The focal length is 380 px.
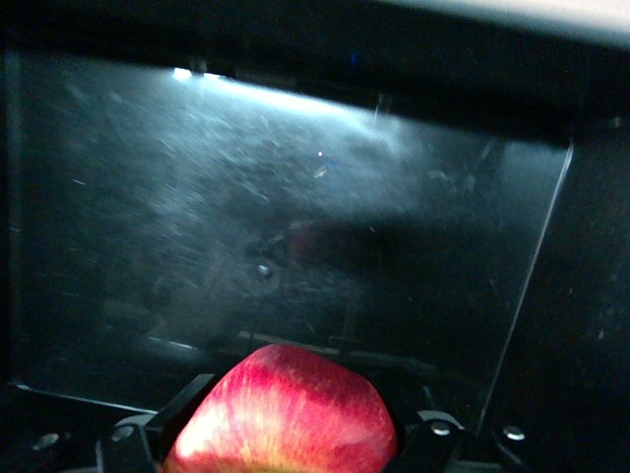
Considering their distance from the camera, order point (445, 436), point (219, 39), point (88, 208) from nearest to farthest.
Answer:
point (445, 436) → point (219, 39) → point (88, 208)

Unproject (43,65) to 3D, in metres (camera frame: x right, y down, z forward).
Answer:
(-0.144, -0.092, 0.199)

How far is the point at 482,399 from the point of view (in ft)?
0.771

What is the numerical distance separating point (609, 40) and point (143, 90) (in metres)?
0.199

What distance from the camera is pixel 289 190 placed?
0.688 feet

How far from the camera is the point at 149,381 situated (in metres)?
0.244

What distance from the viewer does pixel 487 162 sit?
0.201 metres

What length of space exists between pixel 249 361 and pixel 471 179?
15.1 cm

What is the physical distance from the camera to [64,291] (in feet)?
0.759

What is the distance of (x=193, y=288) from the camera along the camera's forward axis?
22.6 cm

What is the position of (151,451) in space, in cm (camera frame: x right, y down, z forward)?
(-4.3, 5.5, 9.8)

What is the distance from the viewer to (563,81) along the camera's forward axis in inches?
5.59

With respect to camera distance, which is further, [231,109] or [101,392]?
[101,392]

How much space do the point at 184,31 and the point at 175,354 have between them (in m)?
0.181

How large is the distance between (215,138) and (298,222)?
2.50 inches

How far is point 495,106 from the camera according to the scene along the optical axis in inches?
7.50

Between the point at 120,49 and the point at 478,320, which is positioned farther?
the point at 478,320

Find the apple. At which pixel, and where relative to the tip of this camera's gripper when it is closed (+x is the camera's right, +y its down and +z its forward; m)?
(285,410), offset (0.002, -0.017, -0.064)
